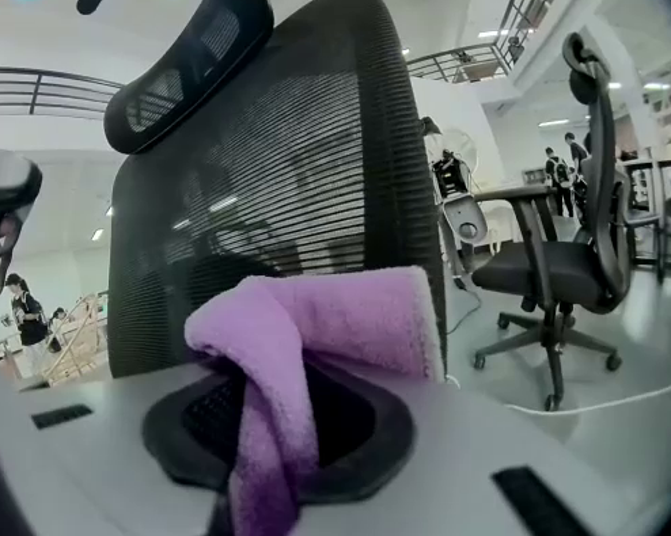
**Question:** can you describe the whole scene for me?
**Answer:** it's a bright indoor space with white walls, upper-level railings and ceiling lights. a purple cloth lies over something dark in front of a black mesh chair, and another black office chair stands on the right. a few people are in the background on both sides.

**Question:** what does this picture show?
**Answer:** a purple cloth draped over a dark, rounded object on a pale surface, with a black mesh office chair right behind it.

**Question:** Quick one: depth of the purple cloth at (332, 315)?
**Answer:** 9.8 cm

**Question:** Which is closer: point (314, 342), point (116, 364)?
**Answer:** Point (314, 342)

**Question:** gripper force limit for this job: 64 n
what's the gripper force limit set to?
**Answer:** the gripper force limit is 64 n.

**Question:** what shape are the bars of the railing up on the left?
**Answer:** long and thin, gently curved

